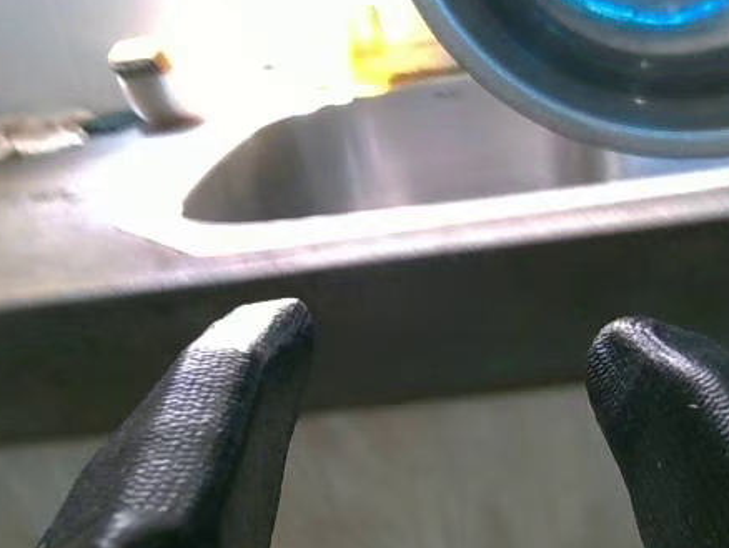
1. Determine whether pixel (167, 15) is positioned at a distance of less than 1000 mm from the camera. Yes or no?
yes
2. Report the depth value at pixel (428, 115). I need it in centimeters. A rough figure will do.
roughly 81 cm
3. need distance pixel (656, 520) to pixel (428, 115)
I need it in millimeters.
roughly 761 mm
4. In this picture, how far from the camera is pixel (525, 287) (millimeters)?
roughly 339 mm
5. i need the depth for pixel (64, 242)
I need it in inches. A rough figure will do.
roughly 17 in
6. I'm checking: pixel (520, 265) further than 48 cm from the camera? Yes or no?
no
